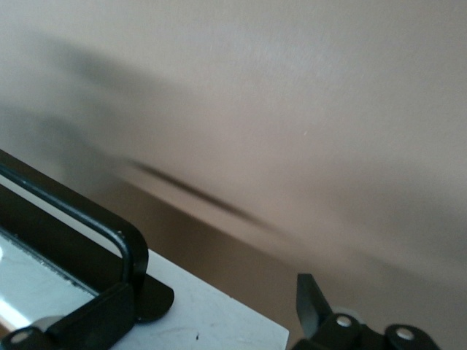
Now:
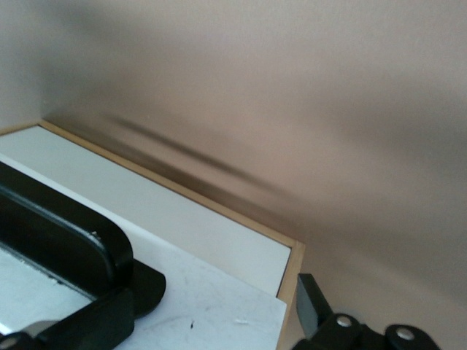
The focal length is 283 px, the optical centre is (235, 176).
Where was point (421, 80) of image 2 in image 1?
[363, 217]
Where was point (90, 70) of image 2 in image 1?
[104, 177]
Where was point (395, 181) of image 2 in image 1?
[353, 296]
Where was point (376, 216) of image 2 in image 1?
hidden
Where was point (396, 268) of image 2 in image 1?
out of view
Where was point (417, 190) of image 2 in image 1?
[371, 305]
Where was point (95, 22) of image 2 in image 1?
[116, 144]
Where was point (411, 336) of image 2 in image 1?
on the gripper
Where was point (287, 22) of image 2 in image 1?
[263, 165]
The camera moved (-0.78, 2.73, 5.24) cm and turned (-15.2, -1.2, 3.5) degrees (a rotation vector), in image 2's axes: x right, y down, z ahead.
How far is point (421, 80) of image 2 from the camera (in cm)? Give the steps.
Same point in image 1: (363, 217)
Lens distortion: small
With the camera's turn undone = (363, 217) rotated by (15.2, 1.2, -3.5) degrees = (370, 133)
Disparity in y = 133 − 80 = 53 px
Pixels from centre = 133 − 176 = -43 px
Depth = (focal length × move down − pixels from centre × move ahead) ÷ disparity = (283 × 2.73 − (-43) × 5.24) ÷ 53 = (772.59 − (-225.32)) ÷ 53 = 997.91 ÷ 53 = 18.8 cm
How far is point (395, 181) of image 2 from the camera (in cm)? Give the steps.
Same point in image 1: (353, 296)
Lens distortion: small
With the camera's turn undone = (353, 296) rotated by (15.2, 1.2, -3.5) degrees = (356, 208)
Disparity in x = 356 − 395 = -39 px
Pixels from centre = 356 − 235 = 121 px
Depth = (focal length × move right − pixels from centre × move ahead) ÷ disparity = (283 × (-0.78) − 121 × 5.24) ÷ (-39) = (-220.74 − 634.04) ÷ (-39) = -854.78 ÷ (-39) = 21.9 cm
